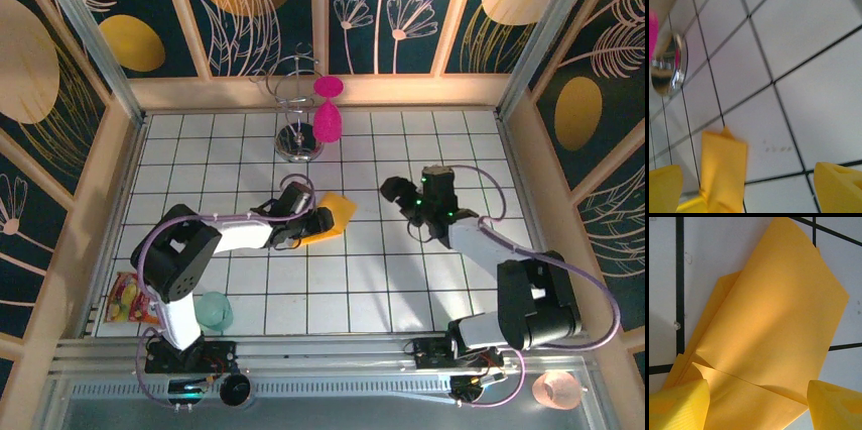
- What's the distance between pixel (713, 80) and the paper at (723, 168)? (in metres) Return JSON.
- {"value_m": 0.136}
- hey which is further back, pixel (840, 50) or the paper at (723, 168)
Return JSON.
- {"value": "paper at (723, 168)"}
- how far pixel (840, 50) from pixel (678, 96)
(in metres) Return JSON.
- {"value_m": 0.308}
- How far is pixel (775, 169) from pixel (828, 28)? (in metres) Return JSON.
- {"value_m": 0.150}
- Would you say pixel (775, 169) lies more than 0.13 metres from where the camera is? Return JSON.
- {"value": true}
